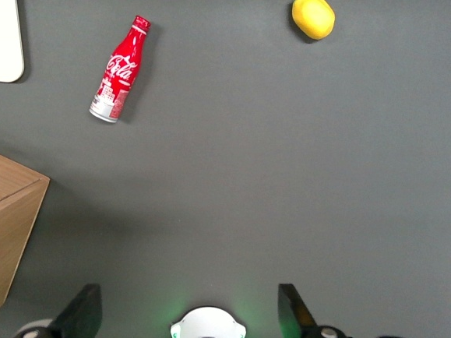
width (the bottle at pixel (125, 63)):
5 cm
